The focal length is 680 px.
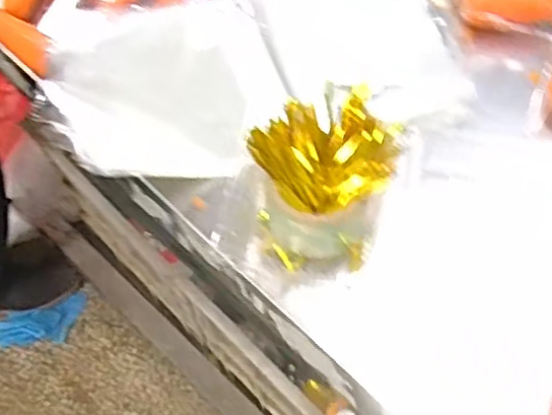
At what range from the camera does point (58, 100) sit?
0.679m

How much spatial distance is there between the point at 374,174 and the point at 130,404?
1.023m

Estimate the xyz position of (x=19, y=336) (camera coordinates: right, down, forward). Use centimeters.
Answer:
(-54.2, 27.4, 149.0)

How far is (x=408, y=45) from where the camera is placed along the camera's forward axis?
71.0cm

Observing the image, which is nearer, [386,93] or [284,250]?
[284,250]

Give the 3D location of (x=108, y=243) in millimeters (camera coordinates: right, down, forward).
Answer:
(-362, 78, 1511)

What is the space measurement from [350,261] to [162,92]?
24.7cm

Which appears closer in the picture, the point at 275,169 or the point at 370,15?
the point at 275,169

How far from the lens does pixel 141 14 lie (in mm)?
728

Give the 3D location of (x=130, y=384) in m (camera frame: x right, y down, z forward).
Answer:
(-0.301, 0.367, 1.437)

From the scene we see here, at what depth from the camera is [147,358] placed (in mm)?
1459

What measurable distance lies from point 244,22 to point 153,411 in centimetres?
94.1

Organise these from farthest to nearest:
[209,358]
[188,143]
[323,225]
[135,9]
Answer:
[209,358], [135,9], [188,143], [323,225]

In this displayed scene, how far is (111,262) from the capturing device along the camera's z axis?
1518 mm

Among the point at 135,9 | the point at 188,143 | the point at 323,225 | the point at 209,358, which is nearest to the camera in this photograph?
the point at 323,225

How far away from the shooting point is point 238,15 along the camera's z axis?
724mm

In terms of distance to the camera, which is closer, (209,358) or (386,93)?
(386,93)

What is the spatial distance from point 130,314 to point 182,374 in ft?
0.615

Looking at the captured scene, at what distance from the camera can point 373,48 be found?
714mm

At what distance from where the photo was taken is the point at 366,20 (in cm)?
73.0

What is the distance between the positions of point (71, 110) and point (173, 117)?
0.095 metres

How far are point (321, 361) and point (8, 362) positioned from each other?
1.095 meters

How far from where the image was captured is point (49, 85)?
68.6cm
